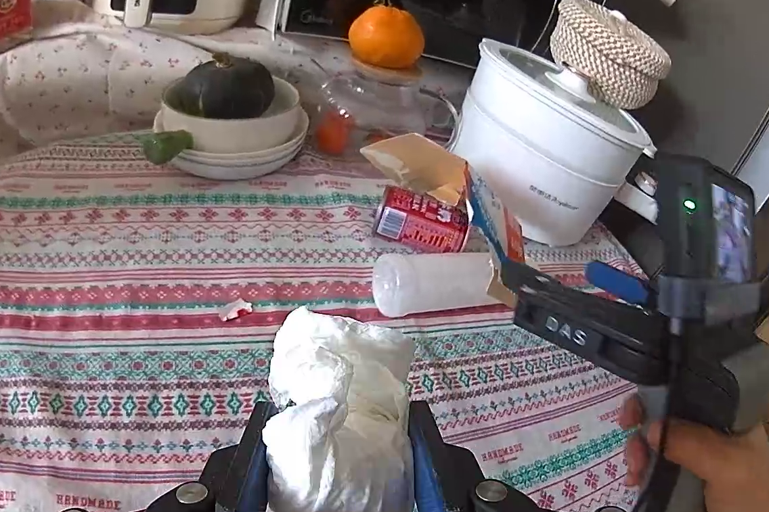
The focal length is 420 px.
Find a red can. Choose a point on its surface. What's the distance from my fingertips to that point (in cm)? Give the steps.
Where the fingertips would meet: at (343, 416), depth ≈ 13.1 cm
Red can: at (410, 218), depth ≈ 35.9 cm
Forward = object depth - fingertip depth = 35.9 - 13.1 = 22.8 cm
Right of the fingertips ≈ 5.9 cm
Down from the fingertips ≈ -11.4 cm
Total distance = sqrt(forward^2 + right^2 + down^2) = sqrt(22.8^2 + 5.9^2 + (-11.4)^2) = 26.2 cm
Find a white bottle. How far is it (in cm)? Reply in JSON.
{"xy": [407, 283], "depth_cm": 30.2}
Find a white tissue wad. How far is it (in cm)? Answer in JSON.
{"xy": [339, 450], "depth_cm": 9.3}
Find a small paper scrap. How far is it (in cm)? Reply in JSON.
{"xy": [237, 307], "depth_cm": 30.4}
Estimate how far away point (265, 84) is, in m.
0.375
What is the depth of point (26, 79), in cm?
35.7
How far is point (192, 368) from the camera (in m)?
0.263
